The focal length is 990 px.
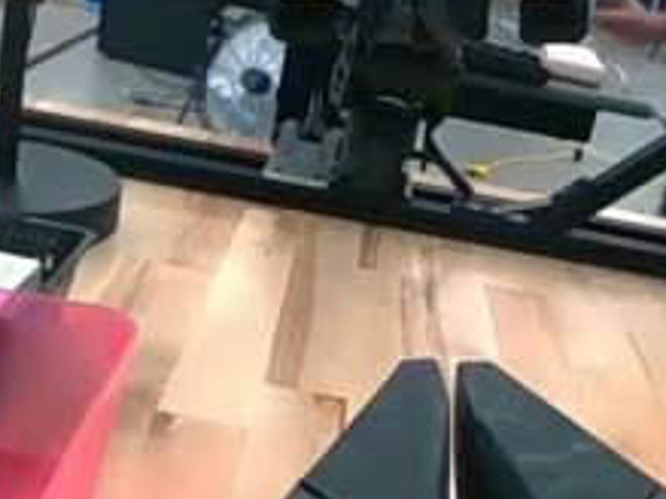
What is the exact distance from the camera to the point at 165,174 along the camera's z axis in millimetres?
881

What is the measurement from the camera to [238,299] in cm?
67.5

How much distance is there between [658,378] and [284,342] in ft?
0.87

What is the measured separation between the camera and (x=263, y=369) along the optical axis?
0.59m

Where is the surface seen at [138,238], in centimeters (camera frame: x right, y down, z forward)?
(-14.4, -0.8, 73.8)

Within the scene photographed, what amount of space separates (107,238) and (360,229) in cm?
21.9

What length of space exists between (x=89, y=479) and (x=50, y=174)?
1.298 feet

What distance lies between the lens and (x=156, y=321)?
625mm

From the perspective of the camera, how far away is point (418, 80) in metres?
0.76

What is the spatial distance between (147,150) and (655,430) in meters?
0.52

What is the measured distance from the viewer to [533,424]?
8.7 centimetres

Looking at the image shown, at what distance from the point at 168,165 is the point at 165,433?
16.12 inches

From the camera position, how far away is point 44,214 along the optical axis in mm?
712

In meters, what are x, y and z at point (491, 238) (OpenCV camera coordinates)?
(0.145, -0.010, 0.900)

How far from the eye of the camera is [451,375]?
2.001ft

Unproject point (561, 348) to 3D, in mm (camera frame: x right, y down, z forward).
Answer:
(163, 70, 700)

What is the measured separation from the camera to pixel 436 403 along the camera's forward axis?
93 millimetres
